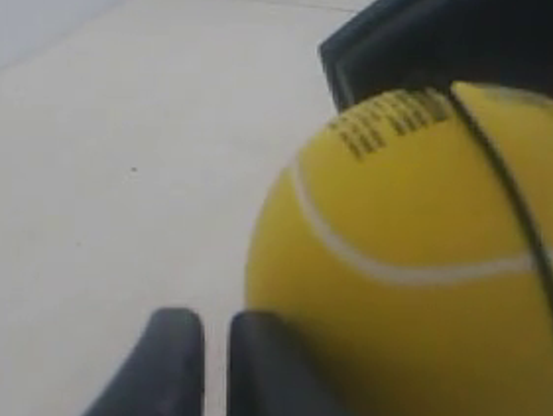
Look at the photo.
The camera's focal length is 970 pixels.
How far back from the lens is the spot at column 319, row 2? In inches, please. 30.9 inches
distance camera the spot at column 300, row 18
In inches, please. 29.8 inches
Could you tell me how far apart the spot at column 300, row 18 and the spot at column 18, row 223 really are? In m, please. 0.328 metres
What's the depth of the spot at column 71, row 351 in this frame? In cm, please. 42.3 centimetres
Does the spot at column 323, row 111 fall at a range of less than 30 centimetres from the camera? No
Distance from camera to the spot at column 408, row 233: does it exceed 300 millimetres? No
